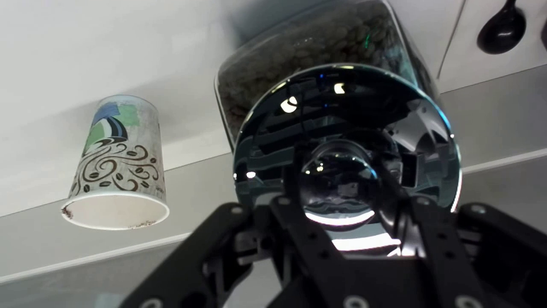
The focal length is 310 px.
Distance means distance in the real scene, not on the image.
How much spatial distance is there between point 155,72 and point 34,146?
0.193 metres

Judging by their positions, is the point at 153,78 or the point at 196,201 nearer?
the point at 153,78

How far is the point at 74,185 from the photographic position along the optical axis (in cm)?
26.2

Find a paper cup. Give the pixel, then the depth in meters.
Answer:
(122, 154), 0.274 meters

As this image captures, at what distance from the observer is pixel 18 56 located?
257 millimetres

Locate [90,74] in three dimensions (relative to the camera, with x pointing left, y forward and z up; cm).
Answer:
(16.6, 28.2, 7.3)

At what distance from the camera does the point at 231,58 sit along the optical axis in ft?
0.776

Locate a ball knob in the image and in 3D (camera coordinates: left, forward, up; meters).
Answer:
[339,192], at (-0.034, 0.167, -0.020)

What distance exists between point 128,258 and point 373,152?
0.387m

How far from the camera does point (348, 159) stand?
0.534 feet

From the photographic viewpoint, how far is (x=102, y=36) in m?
0.252

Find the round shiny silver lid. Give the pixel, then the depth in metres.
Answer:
(273, 128), 0.177 metres

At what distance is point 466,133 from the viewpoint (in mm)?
366

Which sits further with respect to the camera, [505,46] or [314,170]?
[505,46]

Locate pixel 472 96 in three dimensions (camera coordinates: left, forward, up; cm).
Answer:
(-23.8, 38.1, 7.1)

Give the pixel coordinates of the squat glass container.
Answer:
(312, 38)

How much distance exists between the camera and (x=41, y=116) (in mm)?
321

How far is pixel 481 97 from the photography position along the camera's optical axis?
0.377 m

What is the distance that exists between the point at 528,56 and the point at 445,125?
0.290 metres

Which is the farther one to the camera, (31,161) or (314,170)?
(31,161)

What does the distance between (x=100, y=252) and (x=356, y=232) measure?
393 millimetres
